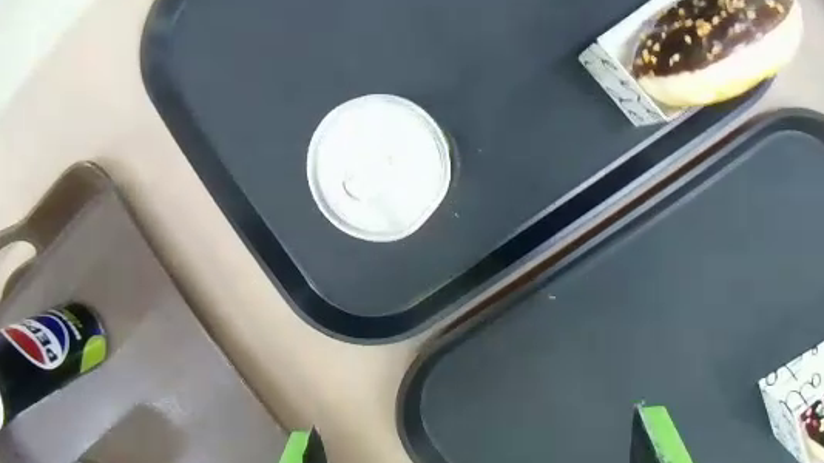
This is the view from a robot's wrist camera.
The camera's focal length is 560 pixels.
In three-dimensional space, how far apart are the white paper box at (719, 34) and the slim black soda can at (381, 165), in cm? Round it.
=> 15 centimeters
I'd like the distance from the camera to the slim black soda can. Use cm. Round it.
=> 19 centimeters
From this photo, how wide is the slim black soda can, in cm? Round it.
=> 5 centimeters
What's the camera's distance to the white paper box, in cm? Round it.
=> 21 centimeters
